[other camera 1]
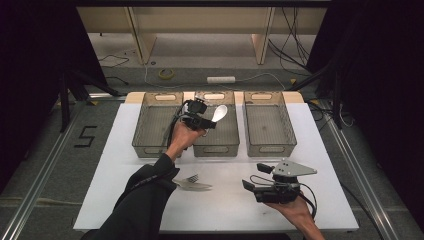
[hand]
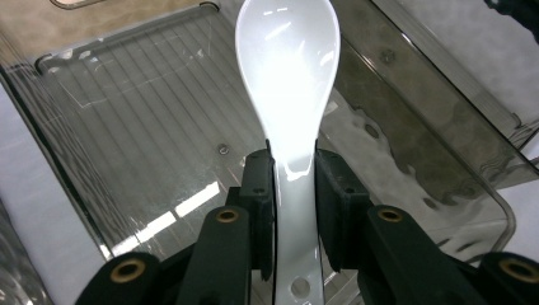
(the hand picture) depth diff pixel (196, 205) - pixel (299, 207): 9 cm
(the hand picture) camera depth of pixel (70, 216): 16 cm
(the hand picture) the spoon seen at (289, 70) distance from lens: 9 cm
